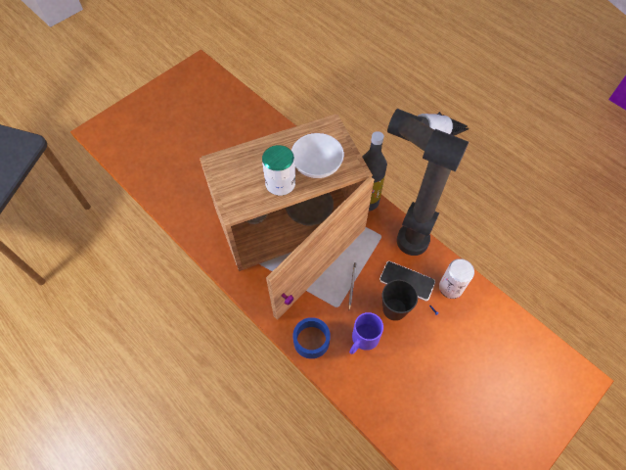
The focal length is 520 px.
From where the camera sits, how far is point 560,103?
8.533 ft

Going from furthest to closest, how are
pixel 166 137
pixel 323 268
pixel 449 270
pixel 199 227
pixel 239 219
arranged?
pixel 166 137 > pixel 199 227 > pixel 323 268 > pixel 449 270 > pixel 239 219

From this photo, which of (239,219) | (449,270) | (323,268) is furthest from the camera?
(323,268)

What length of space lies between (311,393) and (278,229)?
73.8 centimetres

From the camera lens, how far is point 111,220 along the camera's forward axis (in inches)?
89.52

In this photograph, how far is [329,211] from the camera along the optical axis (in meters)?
1.51

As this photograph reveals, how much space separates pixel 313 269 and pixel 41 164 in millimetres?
1707

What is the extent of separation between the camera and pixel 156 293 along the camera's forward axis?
83.08 inches

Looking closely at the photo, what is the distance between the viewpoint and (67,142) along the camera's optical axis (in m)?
2.48

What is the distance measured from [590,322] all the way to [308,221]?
1296 millimetres

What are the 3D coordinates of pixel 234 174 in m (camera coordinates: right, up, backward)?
(-0.197, 0.151, -1.295)

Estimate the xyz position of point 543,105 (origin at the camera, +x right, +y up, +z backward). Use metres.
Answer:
(1.156, 0.650, -2.595)

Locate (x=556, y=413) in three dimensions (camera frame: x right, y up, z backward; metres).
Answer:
(0.597, -0.438, -1.270)

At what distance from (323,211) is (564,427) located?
83.6cm

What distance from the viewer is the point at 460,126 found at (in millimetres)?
1556

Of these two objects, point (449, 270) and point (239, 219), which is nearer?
point (239, 219)

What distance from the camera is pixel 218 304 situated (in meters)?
2.09

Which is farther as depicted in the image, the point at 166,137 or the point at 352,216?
the point at 166,137

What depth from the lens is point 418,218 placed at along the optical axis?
1339mm

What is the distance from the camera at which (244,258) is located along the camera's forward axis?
1.46 m

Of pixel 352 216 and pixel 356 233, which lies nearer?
pixel 352 216

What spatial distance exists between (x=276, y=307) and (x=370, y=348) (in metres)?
0.26

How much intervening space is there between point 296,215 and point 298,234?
0.06 metres
